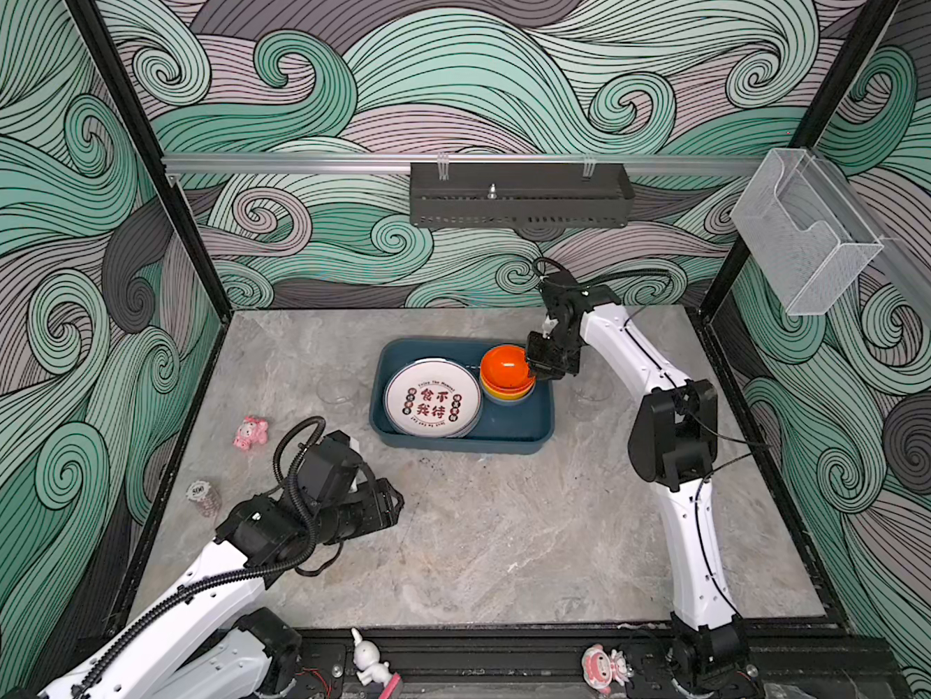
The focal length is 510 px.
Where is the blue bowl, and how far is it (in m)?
(493, 399), 1.027 m
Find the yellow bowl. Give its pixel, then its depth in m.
(500, 398), 1.024 m
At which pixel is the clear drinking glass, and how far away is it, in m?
(339, 395), 1.046 m
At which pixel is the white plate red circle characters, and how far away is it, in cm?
(435, 398), 104.4 cm
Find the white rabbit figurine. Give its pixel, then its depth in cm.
(370, 668), 72.3 cm
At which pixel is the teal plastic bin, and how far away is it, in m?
(427, 392), 1.055 m
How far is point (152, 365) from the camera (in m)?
0.989
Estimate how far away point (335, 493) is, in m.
0.598
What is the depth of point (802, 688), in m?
0.731
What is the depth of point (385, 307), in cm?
128.2
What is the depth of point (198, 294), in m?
1.188
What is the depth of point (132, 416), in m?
0.923
